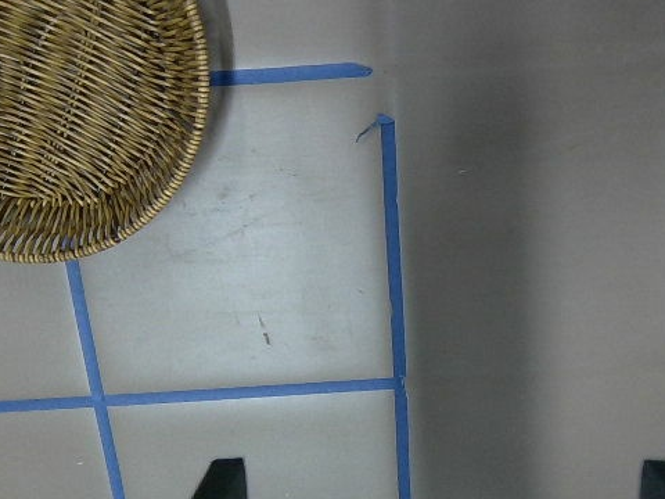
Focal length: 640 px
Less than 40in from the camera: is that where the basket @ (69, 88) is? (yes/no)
yes
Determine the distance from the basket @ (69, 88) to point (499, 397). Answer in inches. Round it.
approximately 15in
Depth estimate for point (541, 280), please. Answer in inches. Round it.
approximately 19in
